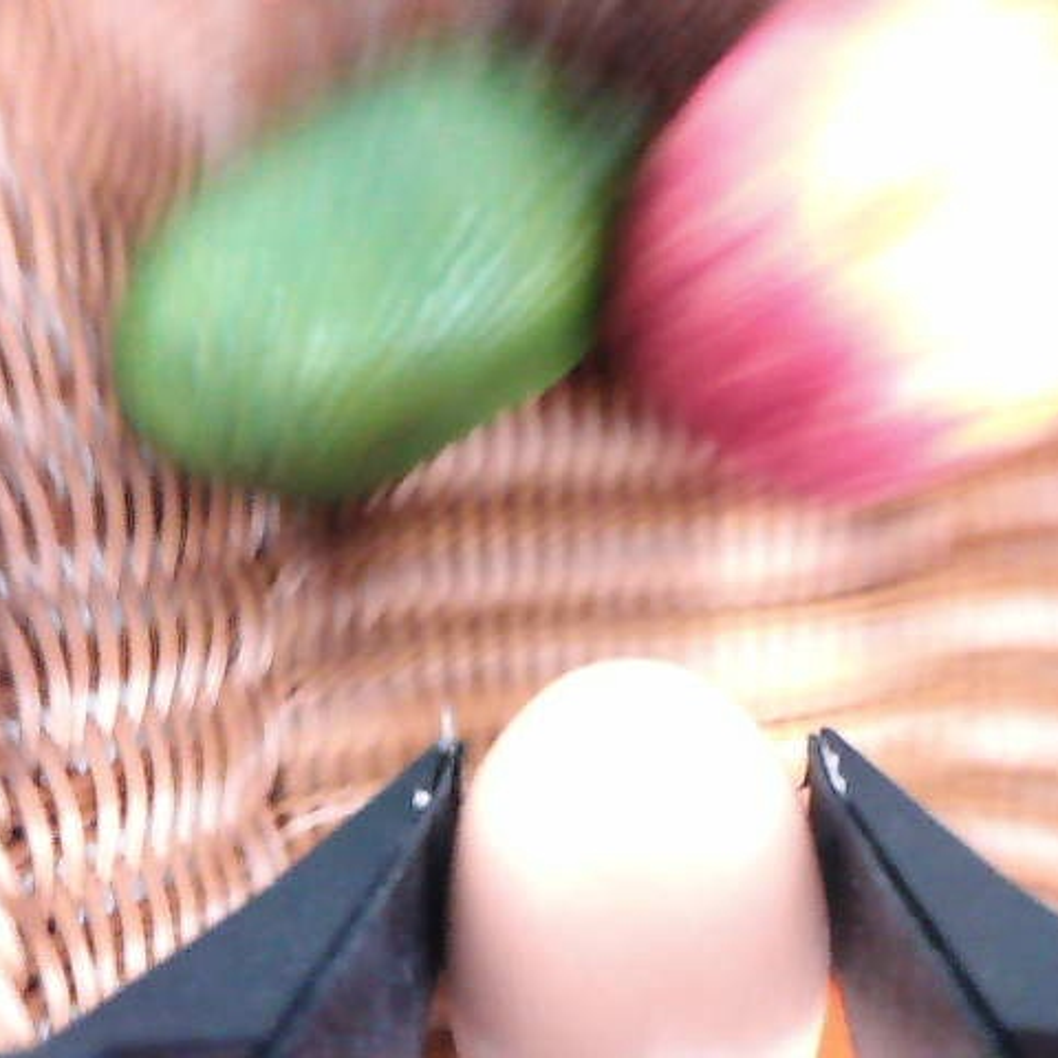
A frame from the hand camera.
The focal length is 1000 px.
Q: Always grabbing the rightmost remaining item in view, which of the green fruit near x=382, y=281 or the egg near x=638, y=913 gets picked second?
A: the green fruit
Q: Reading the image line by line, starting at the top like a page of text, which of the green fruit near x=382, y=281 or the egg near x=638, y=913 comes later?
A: the egg
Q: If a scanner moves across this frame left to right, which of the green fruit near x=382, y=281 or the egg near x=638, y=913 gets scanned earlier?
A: the green fruit
